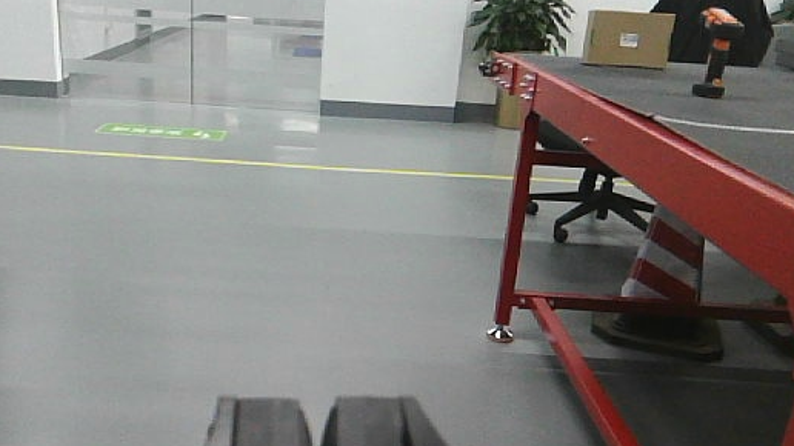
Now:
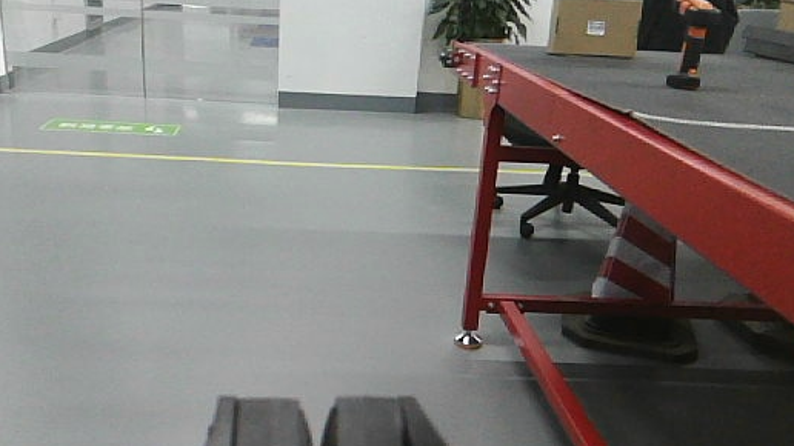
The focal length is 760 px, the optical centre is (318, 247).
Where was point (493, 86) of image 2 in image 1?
[528, 94]
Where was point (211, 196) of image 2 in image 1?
[255, 197]
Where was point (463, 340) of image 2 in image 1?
[496, 334]
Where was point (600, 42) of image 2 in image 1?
[633, 53]
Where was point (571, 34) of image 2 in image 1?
[605, 46]
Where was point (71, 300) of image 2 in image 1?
[127, 288]
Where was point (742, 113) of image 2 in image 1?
[760, 118]
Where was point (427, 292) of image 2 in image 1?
[461, 291]
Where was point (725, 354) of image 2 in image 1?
[751, 355]
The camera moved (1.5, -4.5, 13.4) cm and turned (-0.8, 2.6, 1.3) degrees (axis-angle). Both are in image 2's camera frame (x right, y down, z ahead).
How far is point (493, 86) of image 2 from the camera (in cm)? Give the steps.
Match in image 1: (528, 94)
Lens distortion: small
Without the rotation = (528, 94) rotated by (0.8, -2.6, -1.3) degrees = (488, 80)
Shift in y = 80 - 86 = -6 px, too small to triangulate
Estimated depth ≈ 192.9 cm
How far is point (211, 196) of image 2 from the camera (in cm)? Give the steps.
Match in image 1: (255, 197)
Lens distortion: small
Without the rotation = (255, 197) rotated by (0.8, -2.6, -1.3) degrees = (219, 188)
Shift in x = 219 - 211 = 8 px, too small to triangulate
Estimated depth ≈ 327.8 cm
